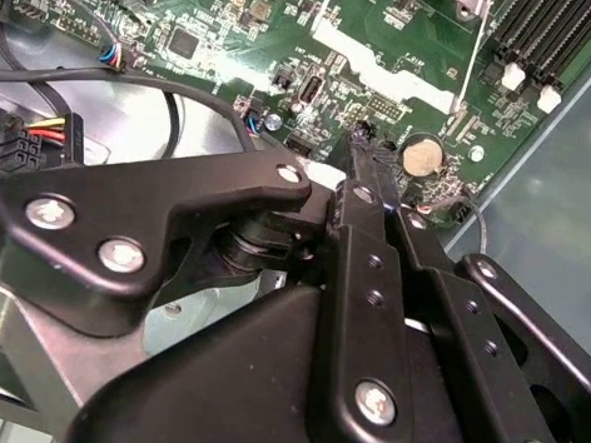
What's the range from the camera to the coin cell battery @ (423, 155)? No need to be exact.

24 cm.

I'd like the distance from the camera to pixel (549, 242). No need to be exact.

20 cm.

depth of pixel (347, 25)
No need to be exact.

21 cm.

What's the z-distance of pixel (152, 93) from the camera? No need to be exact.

24 cm.

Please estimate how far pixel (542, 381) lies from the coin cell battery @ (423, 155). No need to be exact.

15 cm.

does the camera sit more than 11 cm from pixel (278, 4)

Yep.

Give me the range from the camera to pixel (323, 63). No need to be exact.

22 cm.

